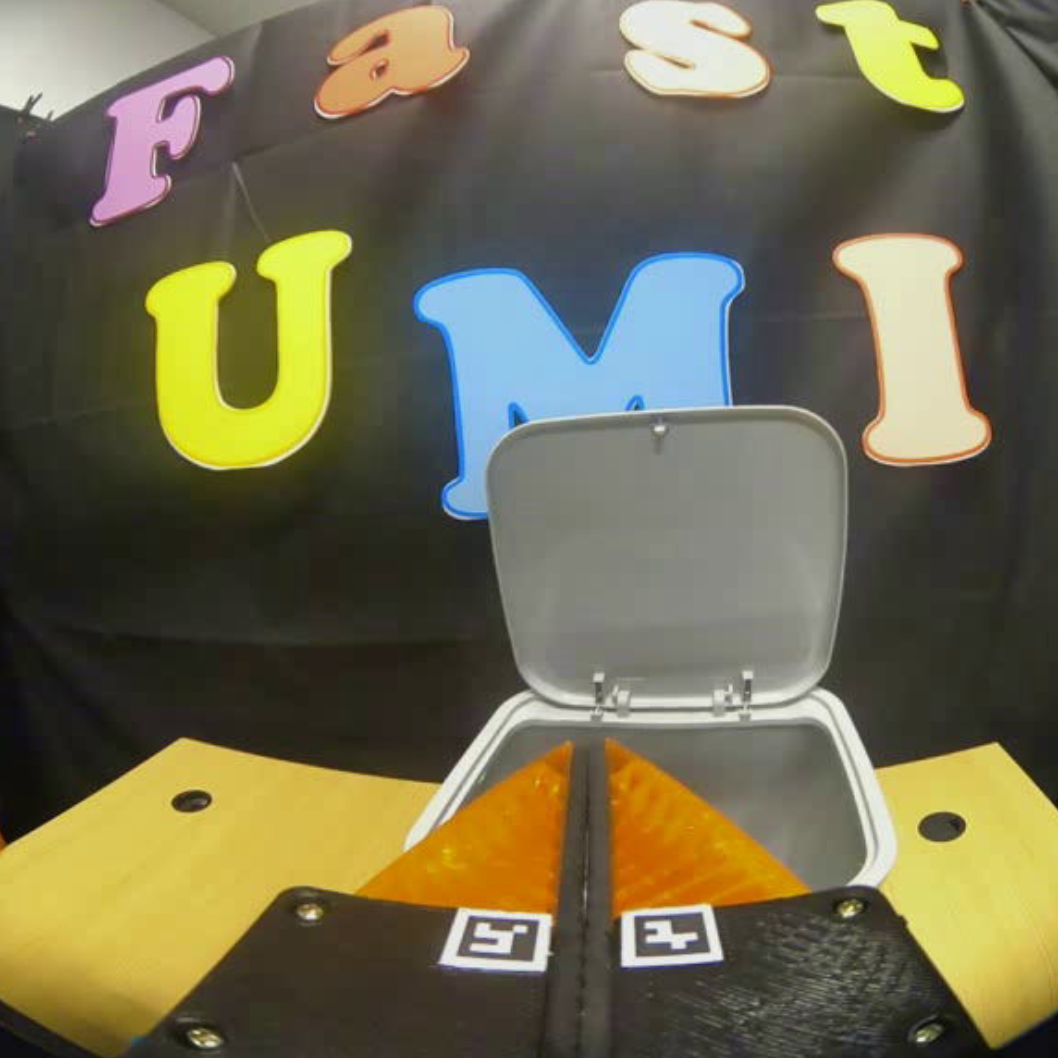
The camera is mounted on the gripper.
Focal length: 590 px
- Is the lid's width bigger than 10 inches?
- no
